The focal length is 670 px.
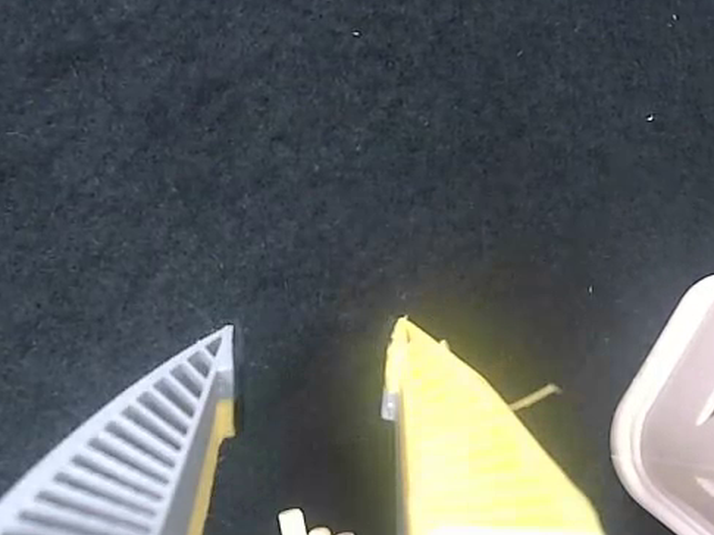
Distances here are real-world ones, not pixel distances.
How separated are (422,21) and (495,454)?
0.14m

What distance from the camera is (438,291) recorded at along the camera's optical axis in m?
0.18

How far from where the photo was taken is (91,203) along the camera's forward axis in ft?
0.55

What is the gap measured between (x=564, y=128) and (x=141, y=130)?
0.12 m

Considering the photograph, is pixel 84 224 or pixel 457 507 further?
pixel 84 224

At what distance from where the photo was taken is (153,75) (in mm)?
176

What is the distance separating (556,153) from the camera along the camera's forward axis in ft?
0.64

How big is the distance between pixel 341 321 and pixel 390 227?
1.14 inches

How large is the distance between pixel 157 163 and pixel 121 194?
0.01 m

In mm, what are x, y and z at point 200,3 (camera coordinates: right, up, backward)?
(-44, 73, -183)

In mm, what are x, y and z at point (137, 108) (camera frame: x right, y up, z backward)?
(-58, 42, -173)

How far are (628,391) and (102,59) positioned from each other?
16.5 cm

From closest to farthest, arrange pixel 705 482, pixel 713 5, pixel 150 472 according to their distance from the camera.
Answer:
pixel 150 472
pixel 705 482
pixel 713 5

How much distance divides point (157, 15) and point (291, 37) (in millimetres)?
37

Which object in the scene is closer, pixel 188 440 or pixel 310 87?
pixel 188 440

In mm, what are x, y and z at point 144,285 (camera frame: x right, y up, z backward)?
(-53, -5, -165)

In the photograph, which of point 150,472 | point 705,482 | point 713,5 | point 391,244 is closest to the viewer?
point 150,472

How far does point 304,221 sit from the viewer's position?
17.7cm

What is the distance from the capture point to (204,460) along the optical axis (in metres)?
0.10

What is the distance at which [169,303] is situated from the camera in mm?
165

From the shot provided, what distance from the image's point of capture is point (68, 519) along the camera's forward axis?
0.258ft

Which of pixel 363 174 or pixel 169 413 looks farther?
pixel 363 174

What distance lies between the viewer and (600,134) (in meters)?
0.20
